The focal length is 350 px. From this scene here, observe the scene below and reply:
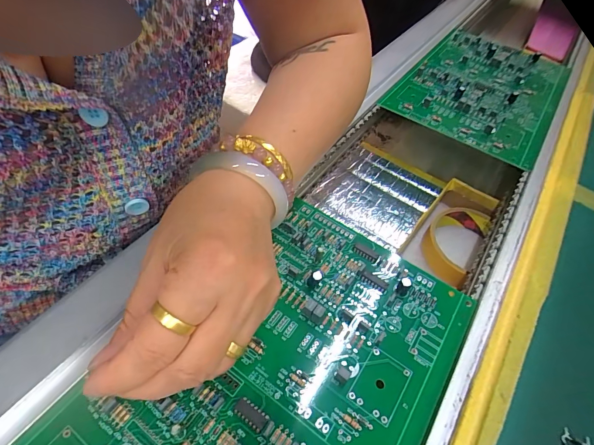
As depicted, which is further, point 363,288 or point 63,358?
point 363,288

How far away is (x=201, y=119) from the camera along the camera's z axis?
0.283 m

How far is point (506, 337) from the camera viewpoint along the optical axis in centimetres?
21.2

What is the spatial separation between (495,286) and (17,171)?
1.027 feet

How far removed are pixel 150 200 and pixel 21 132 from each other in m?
0.090

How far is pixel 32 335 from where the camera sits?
0.195 meters

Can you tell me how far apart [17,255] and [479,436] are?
1.007 ft

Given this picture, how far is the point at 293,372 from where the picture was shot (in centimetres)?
20.4

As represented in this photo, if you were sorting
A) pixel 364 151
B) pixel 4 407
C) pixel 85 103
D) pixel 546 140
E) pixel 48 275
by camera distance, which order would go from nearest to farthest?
pixel 4 407, pixel 85 103, pixel 48 275, pixel 546 140, pixel 364 151

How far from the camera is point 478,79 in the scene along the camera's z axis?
442mm

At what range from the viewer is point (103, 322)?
0.202 m

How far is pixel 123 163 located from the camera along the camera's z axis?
0.795ft

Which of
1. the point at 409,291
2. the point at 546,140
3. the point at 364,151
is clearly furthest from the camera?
the point at 364,151

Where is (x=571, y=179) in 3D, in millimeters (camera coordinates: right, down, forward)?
(244, -39, 310)

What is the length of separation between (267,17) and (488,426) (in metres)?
0.329

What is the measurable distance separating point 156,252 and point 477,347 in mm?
195

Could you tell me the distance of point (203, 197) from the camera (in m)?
0.171

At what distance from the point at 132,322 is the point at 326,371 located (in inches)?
4.46

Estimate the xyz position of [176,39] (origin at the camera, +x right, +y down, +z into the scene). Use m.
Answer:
(-0.072, -0.111, 0.210)

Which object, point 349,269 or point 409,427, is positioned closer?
point 409,427

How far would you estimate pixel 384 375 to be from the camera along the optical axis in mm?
208

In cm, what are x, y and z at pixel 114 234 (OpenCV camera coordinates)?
(-14.0, 0.9, 26.8)

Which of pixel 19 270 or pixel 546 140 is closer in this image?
pixel 19 270
